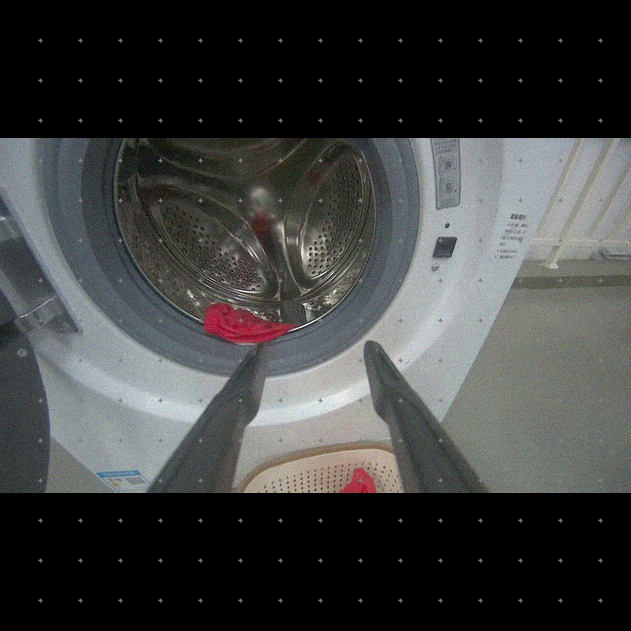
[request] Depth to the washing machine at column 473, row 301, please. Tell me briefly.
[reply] Estimated at 26.8 cm.
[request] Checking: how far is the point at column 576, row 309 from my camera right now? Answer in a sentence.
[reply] The camera is 92.6 cm from the point at column 576, row 309.
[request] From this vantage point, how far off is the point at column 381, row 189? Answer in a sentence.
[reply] The point at column 381, row 189 sits about 21.9 cm away.
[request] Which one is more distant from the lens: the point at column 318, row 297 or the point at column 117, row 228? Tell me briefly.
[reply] Farther: the point at column 318, row 297
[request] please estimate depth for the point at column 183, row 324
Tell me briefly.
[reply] Estimated at 29.8 cm.
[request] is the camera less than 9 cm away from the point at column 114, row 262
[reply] no
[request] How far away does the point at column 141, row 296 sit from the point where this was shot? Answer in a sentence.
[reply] That's 26.1 cm.
